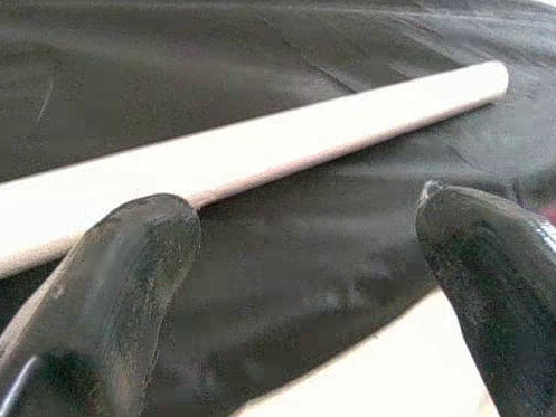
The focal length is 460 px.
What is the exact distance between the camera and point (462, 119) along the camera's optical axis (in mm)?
349

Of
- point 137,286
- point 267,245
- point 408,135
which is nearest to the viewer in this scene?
point 137,286

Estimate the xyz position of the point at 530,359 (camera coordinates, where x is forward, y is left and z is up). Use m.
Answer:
(0.066, -0.036, -0.021)

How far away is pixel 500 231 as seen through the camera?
0.071 metres

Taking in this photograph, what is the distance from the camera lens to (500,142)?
0.340 meters

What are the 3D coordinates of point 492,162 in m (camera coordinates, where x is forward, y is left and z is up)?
(0.321, -0.151, 0.032)

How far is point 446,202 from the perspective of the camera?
9.0 centimetres

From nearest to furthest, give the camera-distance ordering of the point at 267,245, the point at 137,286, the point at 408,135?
1. the point at 137,286
2. the point at 267,245
3. the point at 408,135

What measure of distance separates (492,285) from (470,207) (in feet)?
0.048

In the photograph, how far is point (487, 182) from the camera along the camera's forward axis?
30.7 centimetres

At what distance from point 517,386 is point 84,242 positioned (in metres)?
0.070

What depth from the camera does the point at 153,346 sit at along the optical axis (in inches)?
3.22

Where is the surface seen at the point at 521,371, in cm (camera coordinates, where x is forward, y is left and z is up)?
(6.8, -3.6, -2.4)

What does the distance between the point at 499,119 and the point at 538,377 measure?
0.340 m

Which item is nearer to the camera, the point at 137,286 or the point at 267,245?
the point at 137,286

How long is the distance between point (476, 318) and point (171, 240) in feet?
0.181

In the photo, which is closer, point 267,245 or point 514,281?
point 514,281

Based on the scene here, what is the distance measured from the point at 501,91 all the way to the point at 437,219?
0.337 meters

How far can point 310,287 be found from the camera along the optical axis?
0.729 feet

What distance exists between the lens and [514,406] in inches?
2.80

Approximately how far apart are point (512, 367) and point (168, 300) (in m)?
0.060

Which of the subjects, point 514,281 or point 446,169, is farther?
point 446,169

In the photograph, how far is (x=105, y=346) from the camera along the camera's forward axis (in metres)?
0.059
